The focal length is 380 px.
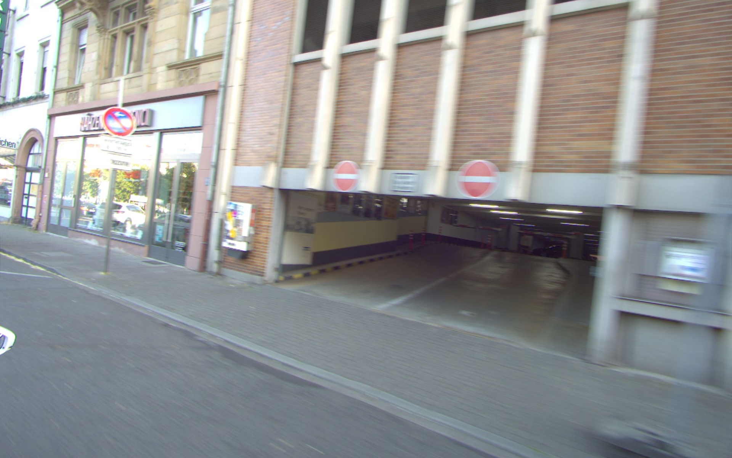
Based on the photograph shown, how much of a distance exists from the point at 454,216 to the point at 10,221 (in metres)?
21.7

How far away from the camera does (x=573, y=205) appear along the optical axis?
539 centimetres

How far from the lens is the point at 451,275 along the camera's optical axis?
1096 centimetres

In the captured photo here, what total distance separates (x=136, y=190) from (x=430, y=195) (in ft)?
45.6

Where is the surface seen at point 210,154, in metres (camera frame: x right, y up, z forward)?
(-3.99, 2.08, 9.54)

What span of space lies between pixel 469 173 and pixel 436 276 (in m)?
4.99

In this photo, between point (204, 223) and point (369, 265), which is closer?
point (204, 223)

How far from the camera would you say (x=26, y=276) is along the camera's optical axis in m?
7.22

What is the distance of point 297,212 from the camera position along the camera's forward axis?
383 inches

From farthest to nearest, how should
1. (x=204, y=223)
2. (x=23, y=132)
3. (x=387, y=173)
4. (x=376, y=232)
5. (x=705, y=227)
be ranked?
(x=23, y=132) → (x=376, y=232) → (x=204, y=223) → (x=387, y=173) → (x=705, y=227)

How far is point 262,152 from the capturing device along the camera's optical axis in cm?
862

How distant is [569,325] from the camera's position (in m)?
6.64

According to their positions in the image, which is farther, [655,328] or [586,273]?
[586,273]

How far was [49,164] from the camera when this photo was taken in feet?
48.3

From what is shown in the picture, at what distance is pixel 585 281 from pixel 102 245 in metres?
15.0

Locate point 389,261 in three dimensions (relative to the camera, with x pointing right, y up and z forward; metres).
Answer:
(0.74, -0.73, 12.99)

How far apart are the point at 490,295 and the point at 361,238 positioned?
4937 mm

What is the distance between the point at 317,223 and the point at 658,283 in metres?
7.66

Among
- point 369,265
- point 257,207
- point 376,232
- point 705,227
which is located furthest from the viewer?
point 376,232

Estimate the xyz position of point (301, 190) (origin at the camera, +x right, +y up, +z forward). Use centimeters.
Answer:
(-143, 101, 809)

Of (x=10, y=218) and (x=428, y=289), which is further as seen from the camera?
(x=10, y=218)

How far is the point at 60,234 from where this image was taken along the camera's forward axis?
45.9ft

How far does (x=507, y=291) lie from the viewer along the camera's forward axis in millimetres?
9427
